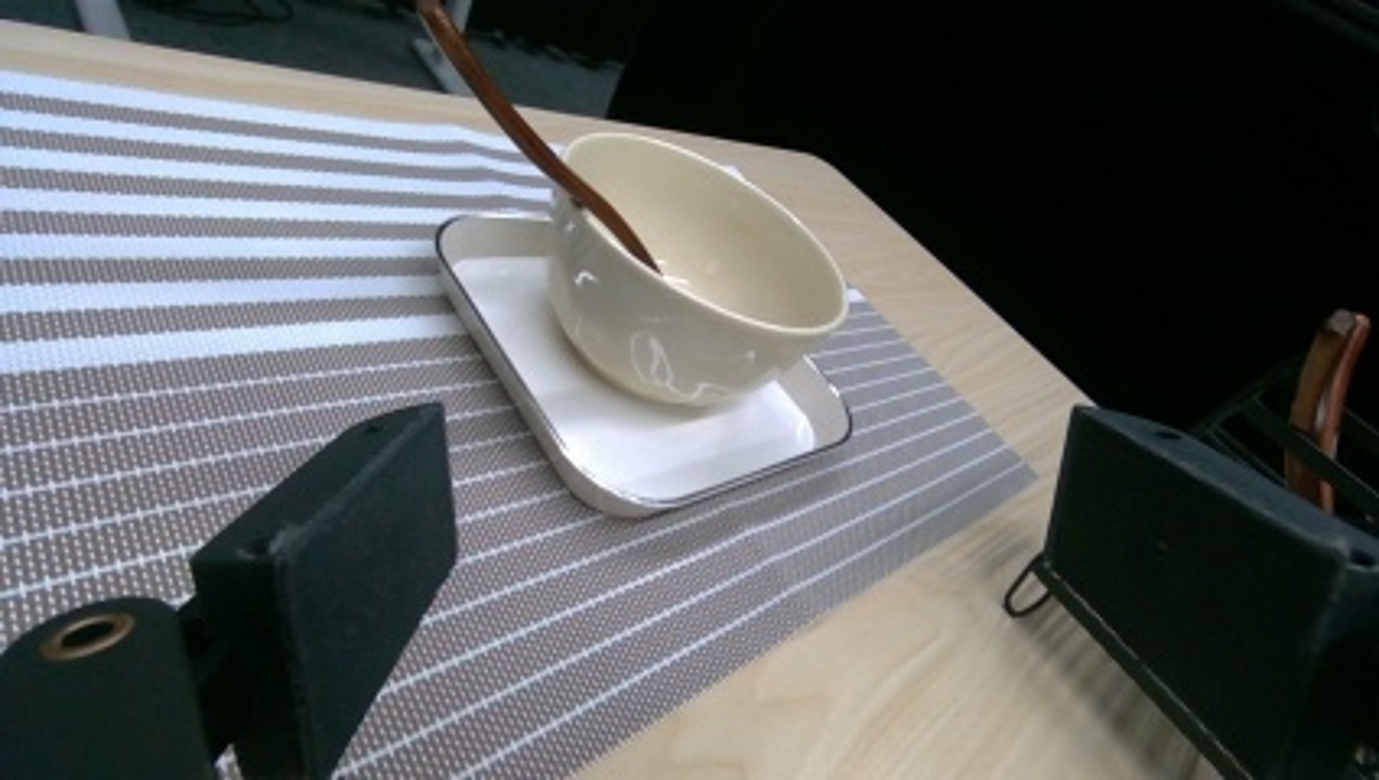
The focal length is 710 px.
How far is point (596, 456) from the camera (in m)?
0.249
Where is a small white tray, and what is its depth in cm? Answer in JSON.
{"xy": [645, 456], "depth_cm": 26.1}
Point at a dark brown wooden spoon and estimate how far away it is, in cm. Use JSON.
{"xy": [447, 37], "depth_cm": 17.2}
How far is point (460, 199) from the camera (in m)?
0.329
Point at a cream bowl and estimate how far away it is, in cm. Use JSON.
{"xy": [691, 333], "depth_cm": 23.3}
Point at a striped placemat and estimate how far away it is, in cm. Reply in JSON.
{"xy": [226, 316], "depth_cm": 22.2}
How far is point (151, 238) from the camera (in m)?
0.229
